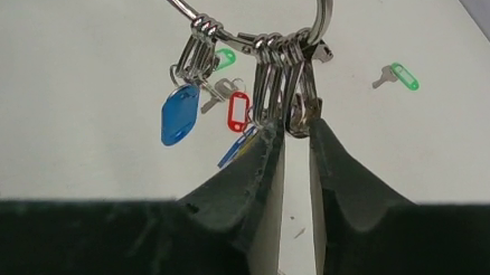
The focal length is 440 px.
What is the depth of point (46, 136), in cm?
38.9
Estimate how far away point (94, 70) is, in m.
0.440
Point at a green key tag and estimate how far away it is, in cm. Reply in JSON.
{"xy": [407, 78], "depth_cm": 60.6}
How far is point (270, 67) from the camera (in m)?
0.161
